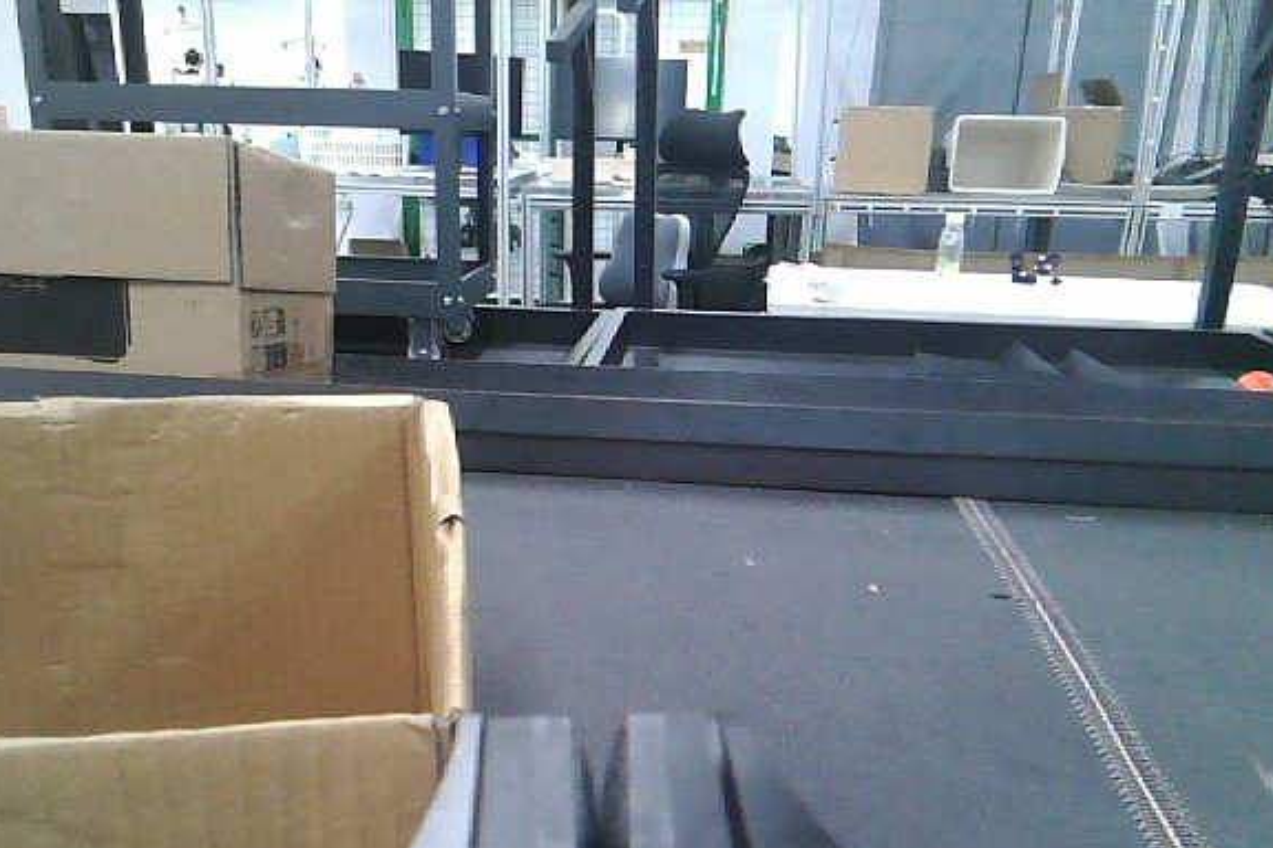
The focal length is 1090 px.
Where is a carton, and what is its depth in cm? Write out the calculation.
Location: (169, 255)
Opposite edges: (101, 367), (111, 135)
Size in pixels = √((111 - 101)² + (367 - 135)²) = 232 px
Actual size ≈ 22.9 cm
Distance = focal length · actual size / size in pixels = 1090 · 22.9 / 232 = 107.6 cm
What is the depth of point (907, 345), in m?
1.802
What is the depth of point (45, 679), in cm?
53.4
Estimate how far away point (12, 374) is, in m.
1.067
